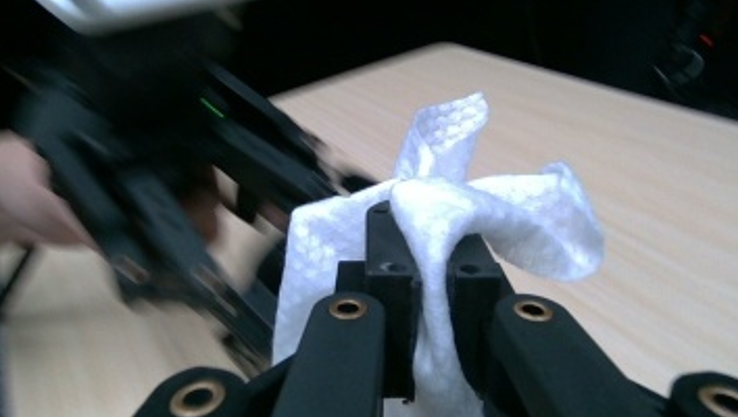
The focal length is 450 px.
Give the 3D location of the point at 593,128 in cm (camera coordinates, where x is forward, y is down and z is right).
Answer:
(44.6, -8.0, 22.2)

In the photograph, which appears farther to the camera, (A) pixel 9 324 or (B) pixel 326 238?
(A) pixel 9 324

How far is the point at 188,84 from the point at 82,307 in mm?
220

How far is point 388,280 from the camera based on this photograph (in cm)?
7.5

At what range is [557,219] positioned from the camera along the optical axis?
0.341ft

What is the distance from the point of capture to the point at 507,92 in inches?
20.77

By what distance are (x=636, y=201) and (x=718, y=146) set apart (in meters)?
0.13

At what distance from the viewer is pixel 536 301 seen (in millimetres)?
71

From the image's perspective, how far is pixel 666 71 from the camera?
1619mm

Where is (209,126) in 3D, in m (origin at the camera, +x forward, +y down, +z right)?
(0.170, -0.031, -0.060)

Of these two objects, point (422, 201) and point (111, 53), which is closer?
point (422, 201)

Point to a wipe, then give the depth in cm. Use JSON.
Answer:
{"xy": [470, 211], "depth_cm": 9.1}

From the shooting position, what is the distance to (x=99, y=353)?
0.27 meters

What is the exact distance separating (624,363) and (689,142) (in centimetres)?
27.5

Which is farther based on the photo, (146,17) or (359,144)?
(359,144)

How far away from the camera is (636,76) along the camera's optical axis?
1605mm

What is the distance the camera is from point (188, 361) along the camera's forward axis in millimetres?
257

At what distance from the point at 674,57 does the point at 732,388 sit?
6.536ft
